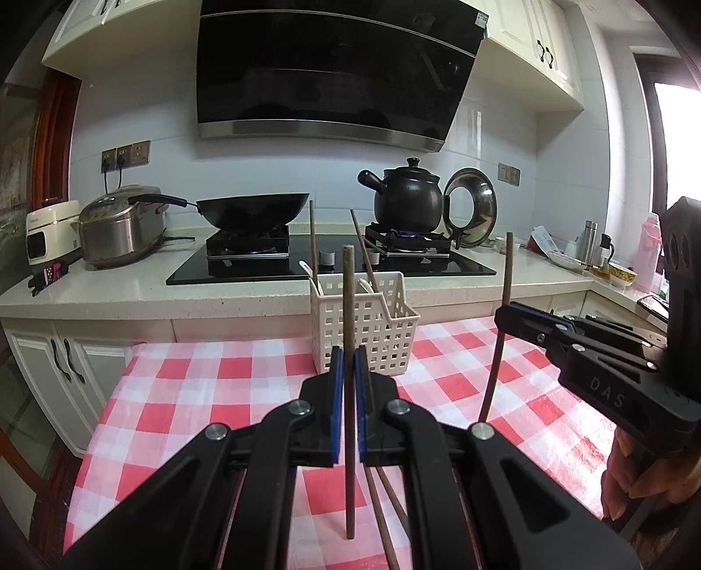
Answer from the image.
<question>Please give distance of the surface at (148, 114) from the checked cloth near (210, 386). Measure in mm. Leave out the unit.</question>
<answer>1055</answer>
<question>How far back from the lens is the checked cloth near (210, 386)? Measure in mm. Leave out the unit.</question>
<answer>352</answer>
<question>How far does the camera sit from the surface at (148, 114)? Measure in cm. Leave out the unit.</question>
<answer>66.5</answer>
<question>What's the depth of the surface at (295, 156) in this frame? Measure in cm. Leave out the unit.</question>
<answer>90.5</answer>
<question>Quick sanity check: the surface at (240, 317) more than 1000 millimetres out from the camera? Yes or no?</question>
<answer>no</answer>
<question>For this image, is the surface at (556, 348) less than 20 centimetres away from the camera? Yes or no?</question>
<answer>yes</answer>
